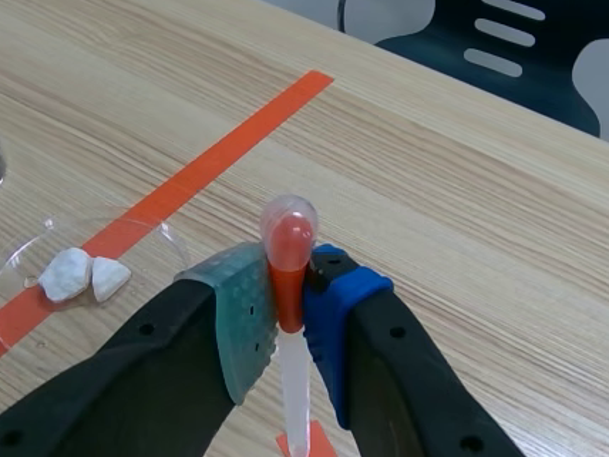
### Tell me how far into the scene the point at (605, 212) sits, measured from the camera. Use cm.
33.3 centimetres.

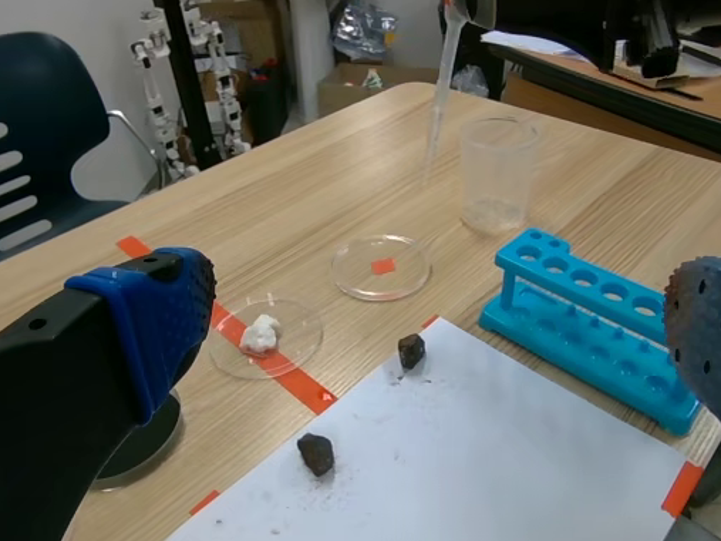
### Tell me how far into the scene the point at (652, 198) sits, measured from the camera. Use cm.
59.9 centimetres.

